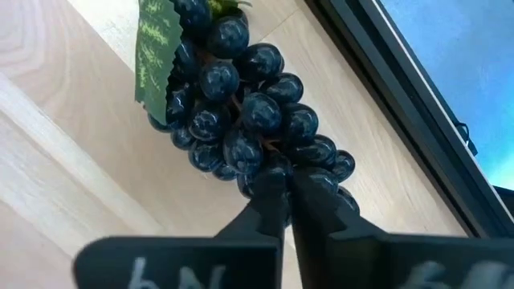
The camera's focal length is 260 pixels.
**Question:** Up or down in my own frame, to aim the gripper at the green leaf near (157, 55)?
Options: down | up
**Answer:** up

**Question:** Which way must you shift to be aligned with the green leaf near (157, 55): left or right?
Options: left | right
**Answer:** left

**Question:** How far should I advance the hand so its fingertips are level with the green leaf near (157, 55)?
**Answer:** 10 mm

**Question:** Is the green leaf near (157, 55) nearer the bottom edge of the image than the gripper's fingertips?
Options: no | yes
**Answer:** no

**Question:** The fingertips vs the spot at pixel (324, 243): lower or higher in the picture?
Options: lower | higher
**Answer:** higher

